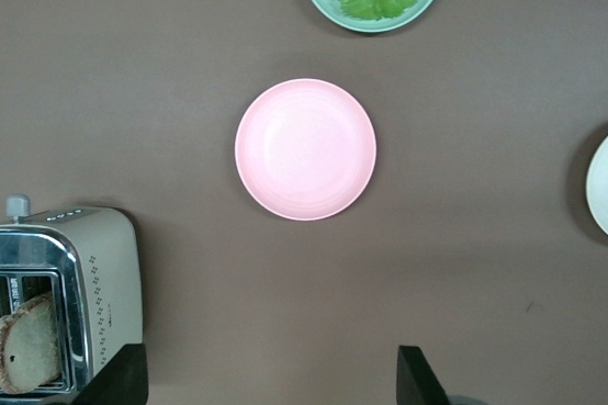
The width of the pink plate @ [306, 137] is 20.0 centimetres.
